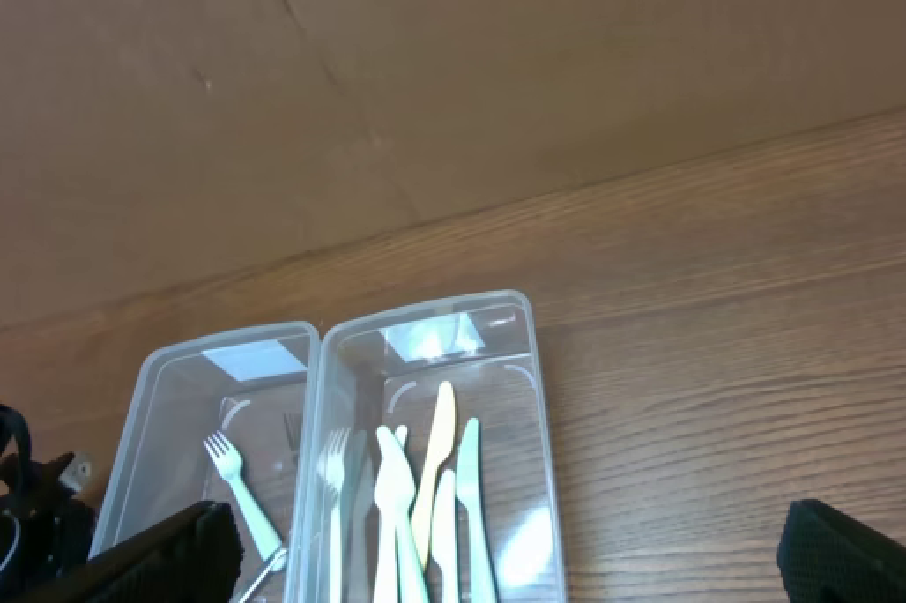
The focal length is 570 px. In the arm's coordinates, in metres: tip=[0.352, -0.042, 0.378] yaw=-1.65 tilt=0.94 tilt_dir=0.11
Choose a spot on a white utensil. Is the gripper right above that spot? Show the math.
White utensil: pixel (482, 584)
Spot straight below the gripper: (628, 600)
Offset right in the image ≈ -0.112 m
Offset up in the image ≈ 0.011 m
Image right, in the arm's axes = (cos(yaw), sin(yaw)) = (cos(-1.65), sin(-1.65)) = (-0.079, -0.997)
Image up, in the arm's axes = (-sin(yaw), cos(yaw)) = (0.997, -0.079)
Move = offset right * image right + offset up * image up = -0.112 * (-0.079, -0.997) + 0.011 * (0.997, -0.079) = (0.020, 0.111) m
Goal = tip + move = (0.352, -0.042) + (0.020, 0.111) = (0.372, 0.069) m
Distance to move = sqrt(0.020^2 + 0.111^2) = 0.113 m
Lined up (within 0.02 m)? 0.113 >= 0.02, so no
